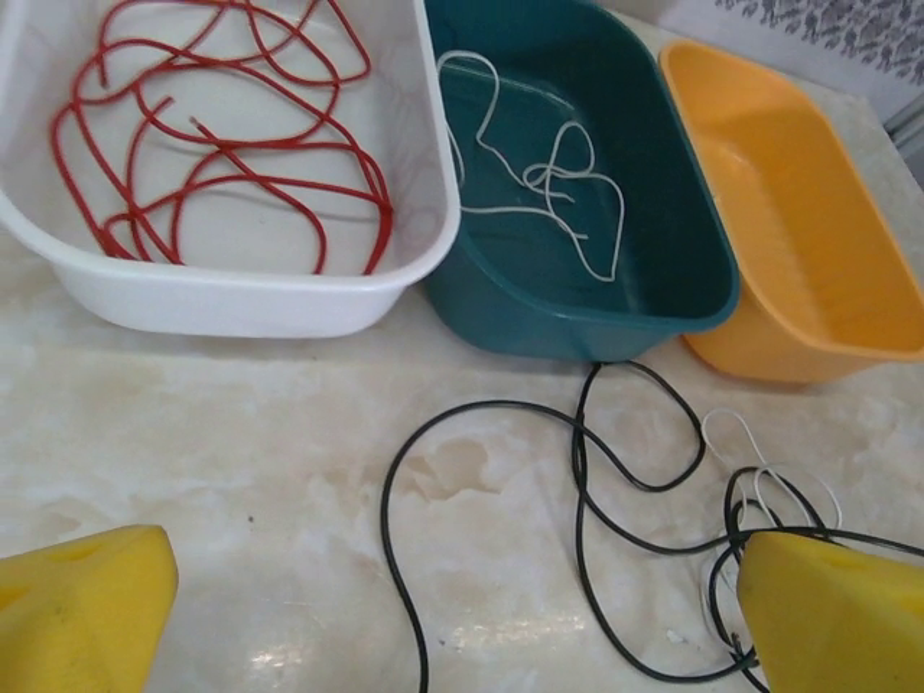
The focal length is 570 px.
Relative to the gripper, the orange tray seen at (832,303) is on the right.
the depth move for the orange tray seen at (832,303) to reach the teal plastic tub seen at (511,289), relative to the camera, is closer
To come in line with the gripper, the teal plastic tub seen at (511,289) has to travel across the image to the left.
